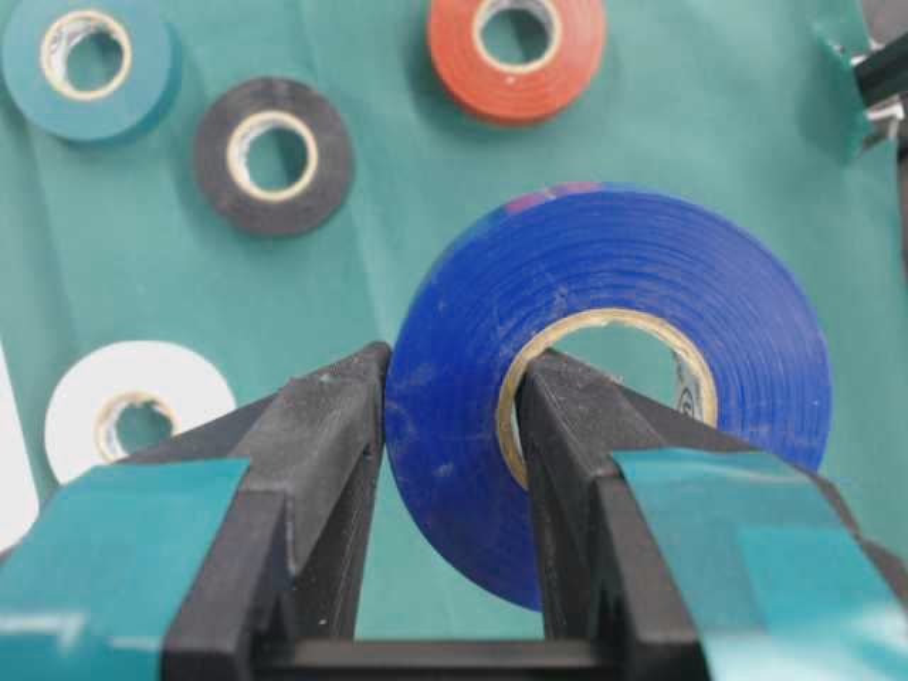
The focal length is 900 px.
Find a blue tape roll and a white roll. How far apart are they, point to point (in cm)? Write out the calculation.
Blue tape roll: at (572, 248), depth ≈ 14.0 cm
White roll: at (121, 376), depth ≈ 37.9 cm
Offset in the image plane ≈ 15.8 cm
Depth offset = 37.9 - 14.0 = 23.9 cm
Straight-line distance = sqrt(offset in the image plane^2 + depth offset^2) = sqrt(15.8^2 + 23.9^2) = 28.7 cm
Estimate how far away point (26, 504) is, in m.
0.394
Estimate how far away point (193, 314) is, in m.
0.398
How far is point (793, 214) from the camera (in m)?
0.403
